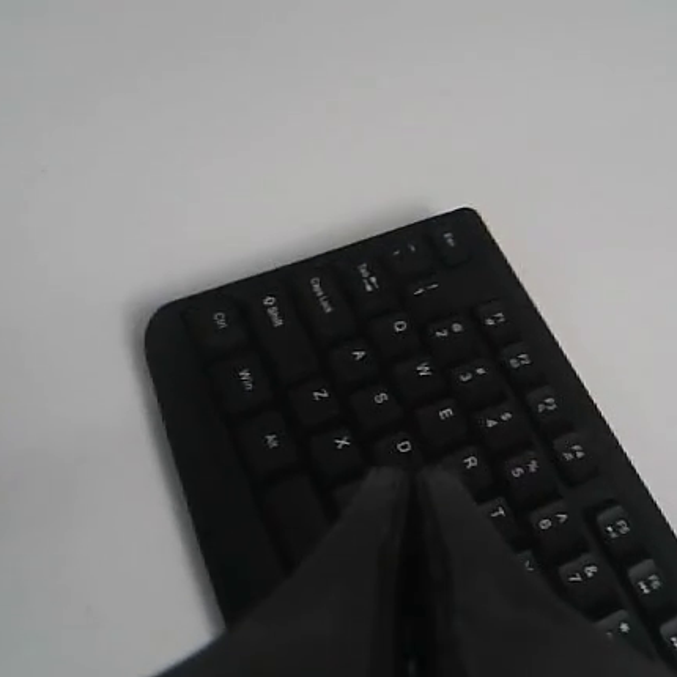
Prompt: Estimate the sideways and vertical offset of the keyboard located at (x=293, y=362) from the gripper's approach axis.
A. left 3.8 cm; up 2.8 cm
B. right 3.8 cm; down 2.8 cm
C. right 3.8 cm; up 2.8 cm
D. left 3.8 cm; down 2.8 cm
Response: D

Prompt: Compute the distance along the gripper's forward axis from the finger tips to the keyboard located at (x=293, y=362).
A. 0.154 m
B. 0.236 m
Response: A

